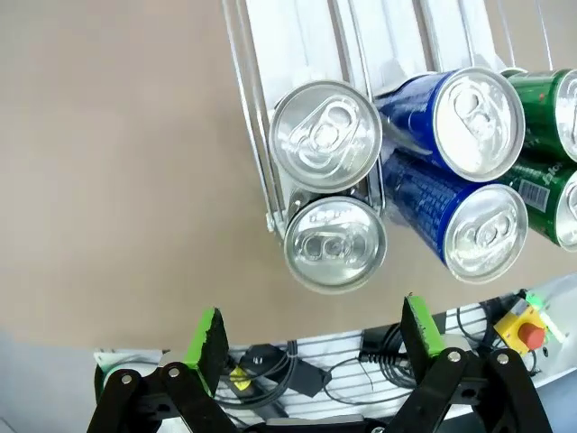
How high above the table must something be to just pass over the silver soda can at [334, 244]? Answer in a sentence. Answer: Its top is 0.127m up.
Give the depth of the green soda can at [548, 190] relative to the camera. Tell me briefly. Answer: Estimated at 0.140m.
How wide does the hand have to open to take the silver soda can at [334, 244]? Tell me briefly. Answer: Something like 0.051m.
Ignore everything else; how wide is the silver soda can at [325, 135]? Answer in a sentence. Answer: That'd be about 0.052m.
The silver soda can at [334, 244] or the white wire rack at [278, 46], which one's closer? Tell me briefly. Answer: the silver soda can
